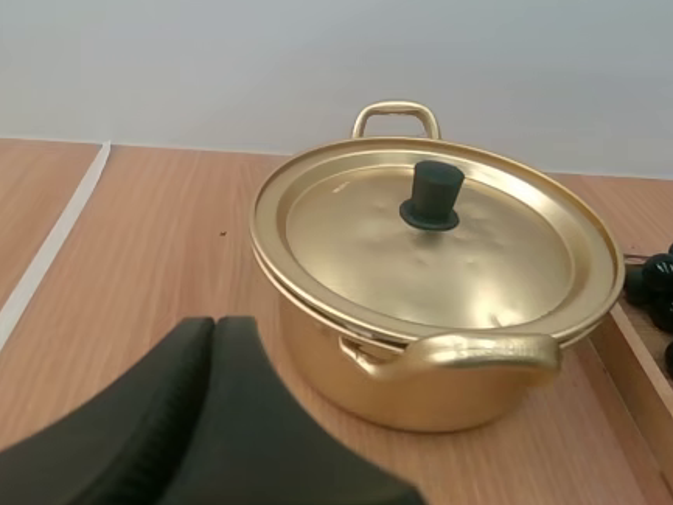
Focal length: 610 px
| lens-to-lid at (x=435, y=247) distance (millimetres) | 276 |
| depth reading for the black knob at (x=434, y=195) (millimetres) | 279 |
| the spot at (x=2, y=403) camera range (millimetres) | 270 |
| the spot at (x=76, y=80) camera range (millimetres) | 451 |
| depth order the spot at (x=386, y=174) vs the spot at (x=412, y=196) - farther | spot at (x=386, y=174) |
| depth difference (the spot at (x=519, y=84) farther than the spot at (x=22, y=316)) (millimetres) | 155 |
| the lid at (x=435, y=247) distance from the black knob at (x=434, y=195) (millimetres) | 24 |
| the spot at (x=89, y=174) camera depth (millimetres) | 444 |
